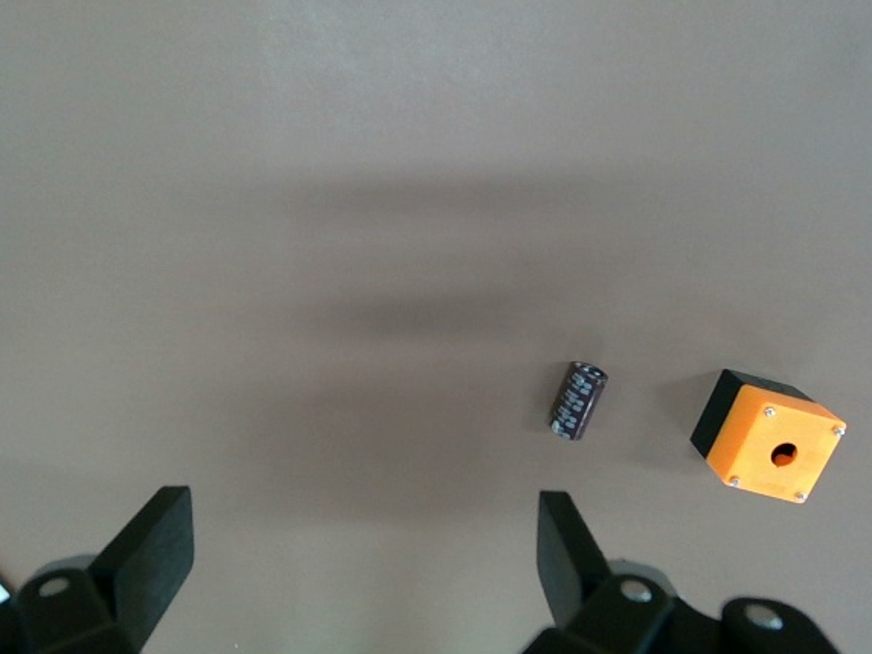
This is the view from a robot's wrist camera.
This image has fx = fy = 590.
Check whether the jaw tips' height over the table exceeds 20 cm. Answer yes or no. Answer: yes
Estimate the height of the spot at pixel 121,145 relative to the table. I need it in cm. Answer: 0.0 cm
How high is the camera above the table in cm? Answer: 46.5 cm
